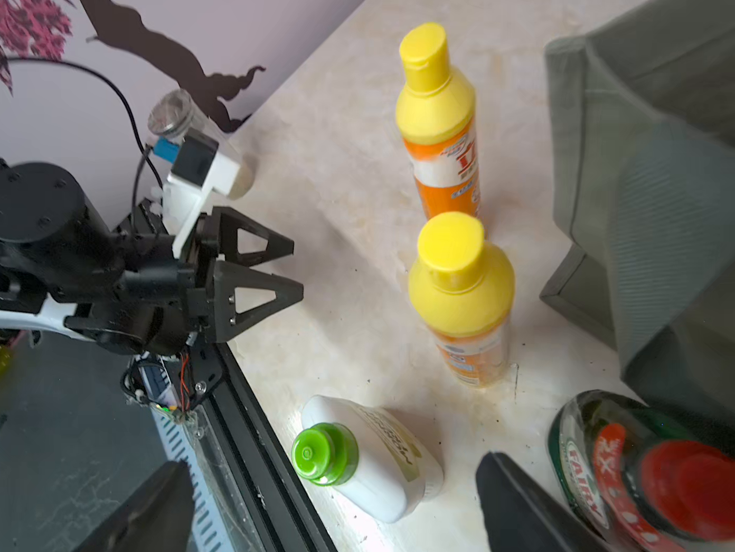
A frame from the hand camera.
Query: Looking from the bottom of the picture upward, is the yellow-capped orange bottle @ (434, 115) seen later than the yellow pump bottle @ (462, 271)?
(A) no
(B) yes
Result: (B)
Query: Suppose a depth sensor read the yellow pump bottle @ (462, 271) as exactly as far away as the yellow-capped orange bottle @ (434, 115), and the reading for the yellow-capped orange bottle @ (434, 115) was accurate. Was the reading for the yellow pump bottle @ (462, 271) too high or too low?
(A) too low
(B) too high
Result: (B)
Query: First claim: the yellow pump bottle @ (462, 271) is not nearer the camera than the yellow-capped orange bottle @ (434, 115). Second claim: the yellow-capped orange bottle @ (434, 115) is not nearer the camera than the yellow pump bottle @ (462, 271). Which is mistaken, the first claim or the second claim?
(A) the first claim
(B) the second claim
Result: (A)
